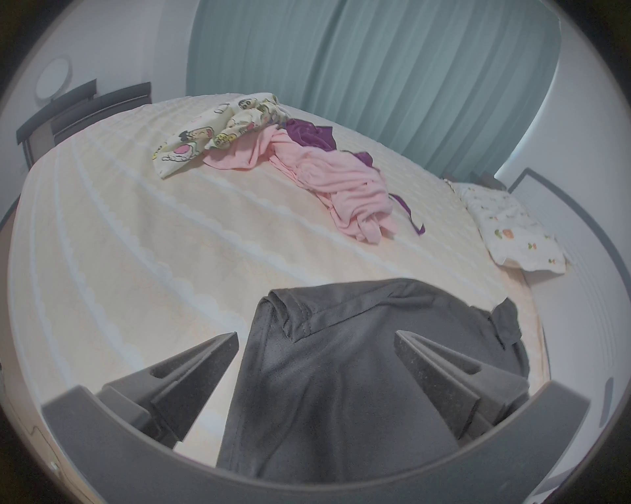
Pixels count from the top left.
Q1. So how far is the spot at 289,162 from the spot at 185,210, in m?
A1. 0.198m

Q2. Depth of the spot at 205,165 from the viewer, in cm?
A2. 25.1cm

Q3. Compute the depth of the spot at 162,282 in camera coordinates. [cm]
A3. 12.6cm

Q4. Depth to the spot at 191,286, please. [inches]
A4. 5.3in

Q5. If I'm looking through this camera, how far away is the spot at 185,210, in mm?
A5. 183mm

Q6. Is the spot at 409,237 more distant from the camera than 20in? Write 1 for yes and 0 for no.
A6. 0

